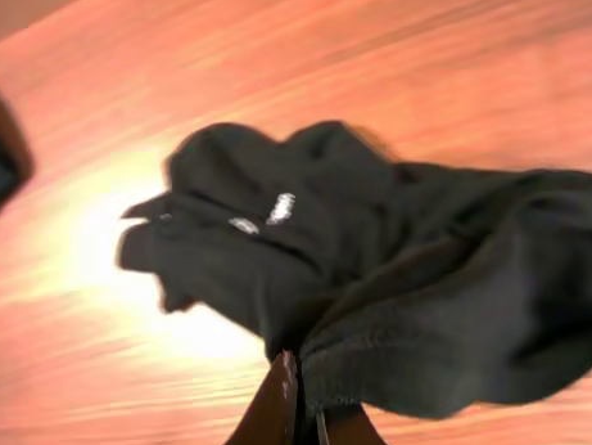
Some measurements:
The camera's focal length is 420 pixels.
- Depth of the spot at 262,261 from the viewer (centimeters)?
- Around 37.3 cm
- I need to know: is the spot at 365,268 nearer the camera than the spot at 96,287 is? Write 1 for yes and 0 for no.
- 1
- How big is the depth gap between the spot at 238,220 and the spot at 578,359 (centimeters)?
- Around 8.3 cm
